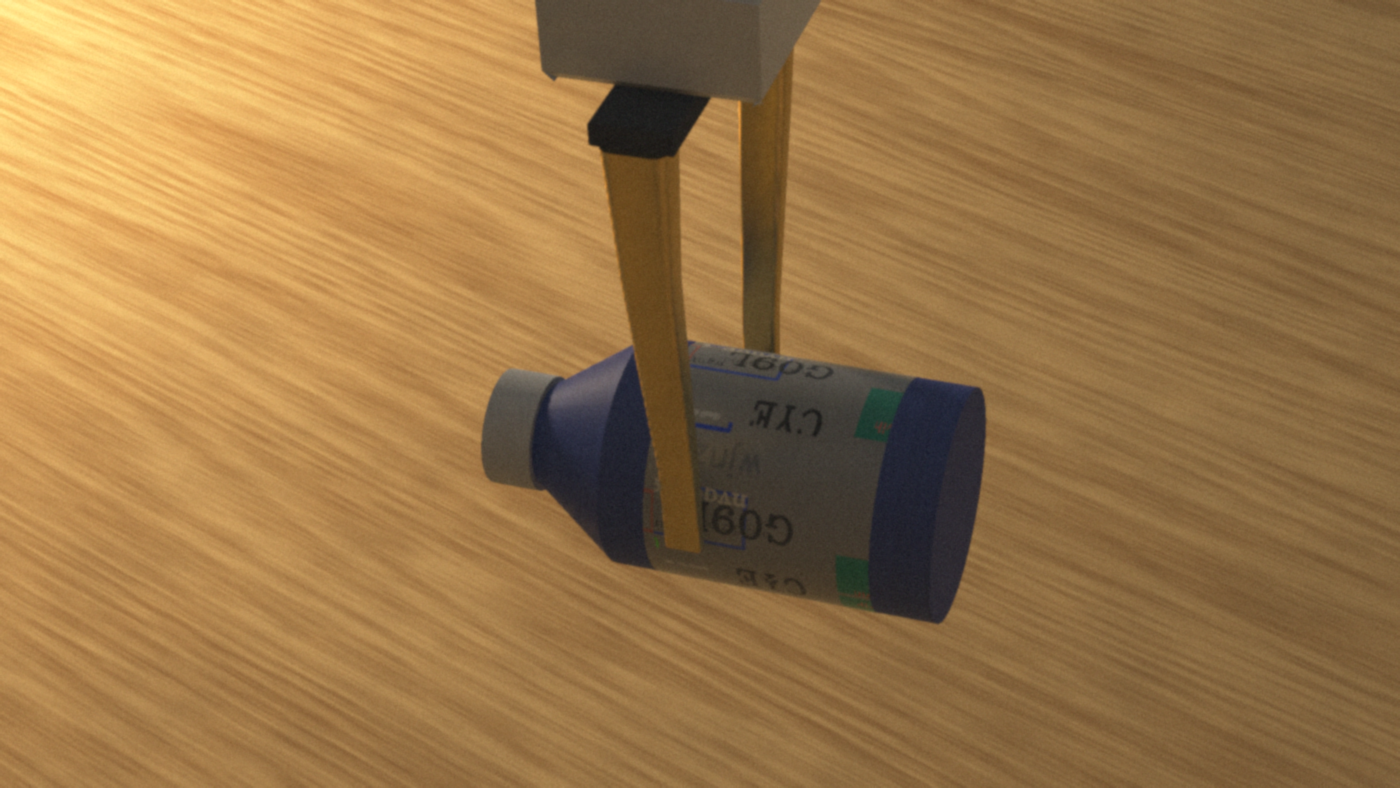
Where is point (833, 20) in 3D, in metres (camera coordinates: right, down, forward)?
(0.084, -0.234, 1.482)

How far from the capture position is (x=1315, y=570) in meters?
1.08

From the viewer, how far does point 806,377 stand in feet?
1.88

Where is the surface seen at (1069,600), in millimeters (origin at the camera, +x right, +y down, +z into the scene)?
(165, 92, 1055)

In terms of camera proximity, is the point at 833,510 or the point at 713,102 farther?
the point at 713,102

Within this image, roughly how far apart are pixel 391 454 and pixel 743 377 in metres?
0.57

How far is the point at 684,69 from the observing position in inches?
19.08

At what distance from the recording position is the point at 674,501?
0.56m

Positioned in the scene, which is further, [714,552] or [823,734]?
[823,734]

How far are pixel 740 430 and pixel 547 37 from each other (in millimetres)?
119

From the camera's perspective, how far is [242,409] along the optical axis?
114.5 cm

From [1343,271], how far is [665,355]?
834 mm

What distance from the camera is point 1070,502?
1.11 m

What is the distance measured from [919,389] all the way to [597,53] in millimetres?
129

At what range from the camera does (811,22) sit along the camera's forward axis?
1.48 meters

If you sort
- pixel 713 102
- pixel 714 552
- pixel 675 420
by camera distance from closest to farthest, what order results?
1. pixel 675 420
2. pixel 714 552
3. pixel 713 102

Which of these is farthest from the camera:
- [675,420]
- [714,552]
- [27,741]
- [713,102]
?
[713,102]

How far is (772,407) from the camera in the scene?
0.57 metres

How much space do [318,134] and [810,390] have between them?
83.3cm

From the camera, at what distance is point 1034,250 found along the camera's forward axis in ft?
4.20

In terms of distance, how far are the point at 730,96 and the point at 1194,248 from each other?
84.4 centimetres

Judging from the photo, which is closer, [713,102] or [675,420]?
[675,420]

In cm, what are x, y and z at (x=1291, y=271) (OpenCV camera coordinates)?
(31.9, -6.6, 127.2)
